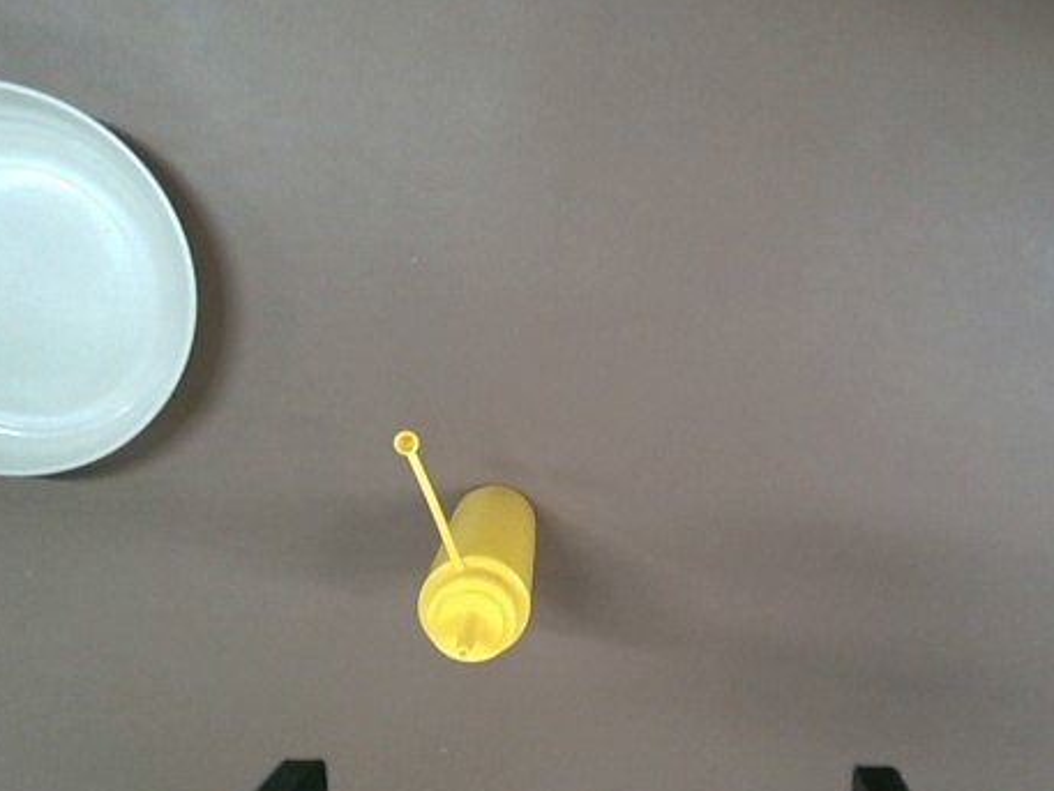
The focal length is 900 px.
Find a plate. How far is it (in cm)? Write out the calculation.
Pixel: (54, 270)
Edge pixels: (54, 100), (54, 471)
Span in the image = 471 − 100 = 371 px
Actual span ≈ 19.1 cm
Depth = focal length × actual span / span in the image = 900 × 19.1 / 371 = 46.3 cm
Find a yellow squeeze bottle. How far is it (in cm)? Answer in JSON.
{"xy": [478, 584], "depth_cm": 37.7}
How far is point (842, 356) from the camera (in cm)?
51.5
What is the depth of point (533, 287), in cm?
49.6
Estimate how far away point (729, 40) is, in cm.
47.8
